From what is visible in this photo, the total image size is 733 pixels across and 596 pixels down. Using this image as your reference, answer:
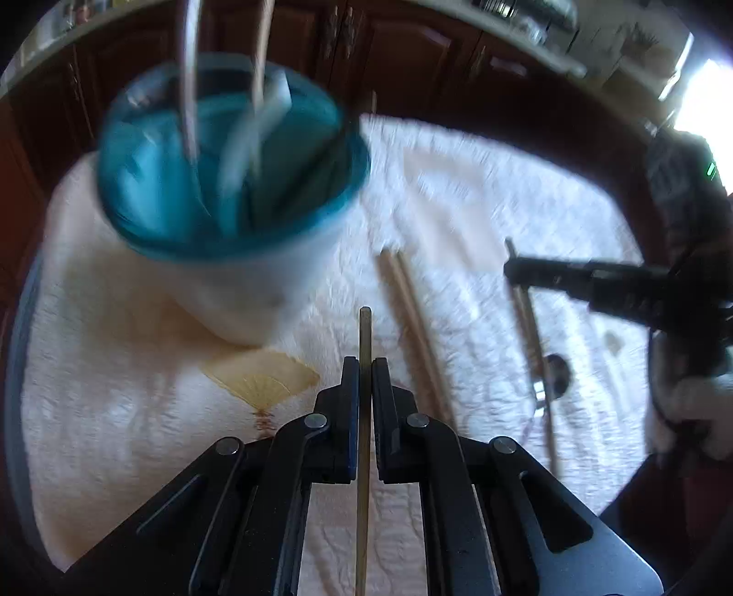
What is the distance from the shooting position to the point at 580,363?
22.0cm

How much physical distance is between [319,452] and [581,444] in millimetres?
253

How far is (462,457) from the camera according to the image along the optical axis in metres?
0.06

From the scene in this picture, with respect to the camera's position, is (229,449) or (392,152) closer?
(229,449)

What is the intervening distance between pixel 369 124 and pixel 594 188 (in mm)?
422

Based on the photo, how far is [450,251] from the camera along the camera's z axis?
0.789 ft

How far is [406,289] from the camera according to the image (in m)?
0.21

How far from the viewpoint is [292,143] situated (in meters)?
0.13

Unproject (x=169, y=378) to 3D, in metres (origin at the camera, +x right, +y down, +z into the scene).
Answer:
(-0.119, 0.048, 0.140)

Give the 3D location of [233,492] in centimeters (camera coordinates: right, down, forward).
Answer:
(-3.1, 4.6, 5.1)

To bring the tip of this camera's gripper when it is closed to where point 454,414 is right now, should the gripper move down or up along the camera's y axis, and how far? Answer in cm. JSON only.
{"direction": "down", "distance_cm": 4.3}

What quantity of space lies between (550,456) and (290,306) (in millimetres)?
231

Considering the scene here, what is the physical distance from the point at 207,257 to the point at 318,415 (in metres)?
0.06

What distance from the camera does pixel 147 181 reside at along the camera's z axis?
96 mm

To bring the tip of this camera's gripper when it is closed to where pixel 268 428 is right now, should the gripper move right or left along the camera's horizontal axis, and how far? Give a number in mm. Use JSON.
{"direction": "left", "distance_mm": 54}

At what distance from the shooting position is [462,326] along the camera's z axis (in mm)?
210

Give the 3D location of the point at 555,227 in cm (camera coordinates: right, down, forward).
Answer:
(24.0, -9.1, 28.5)

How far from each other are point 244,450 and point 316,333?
0.12 m

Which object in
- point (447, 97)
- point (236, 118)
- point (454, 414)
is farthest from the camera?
point (447, 97)

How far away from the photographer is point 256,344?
0.545 feet

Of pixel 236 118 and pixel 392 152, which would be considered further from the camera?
pixel 392 152

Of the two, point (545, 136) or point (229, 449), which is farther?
point (545, 136)

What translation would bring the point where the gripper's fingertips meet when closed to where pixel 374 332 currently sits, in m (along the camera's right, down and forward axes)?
(0.008, -0.013, 0.063)

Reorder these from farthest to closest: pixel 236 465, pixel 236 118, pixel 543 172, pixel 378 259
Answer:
pixel 543 172
pixel 378 259
pixel 236 118
pixel 236 465

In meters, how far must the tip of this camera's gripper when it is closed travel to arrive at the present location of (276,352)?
0.07

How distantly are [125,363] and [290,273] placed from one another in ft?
0.47

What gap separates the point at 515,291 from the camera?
9.49 inches
